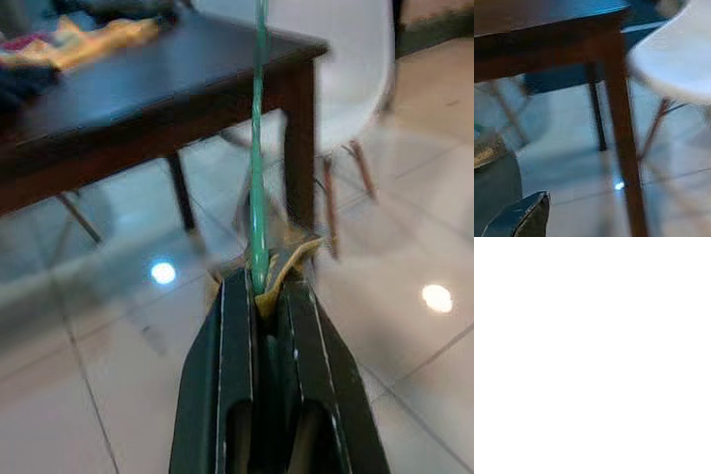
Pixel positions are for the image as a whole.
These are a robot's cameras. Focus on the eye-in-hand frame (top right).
1. Any idea how far the surface at (520, 27) is from the surface at (620, 103)?
Close to 19.4 cm.
2. depth from camera for the surface at (545, 210)
I'd estimate 10.6 cm.
3. Q: distance between the surface at (707, 206) and the surface at (545, 210)?
109.1 cm
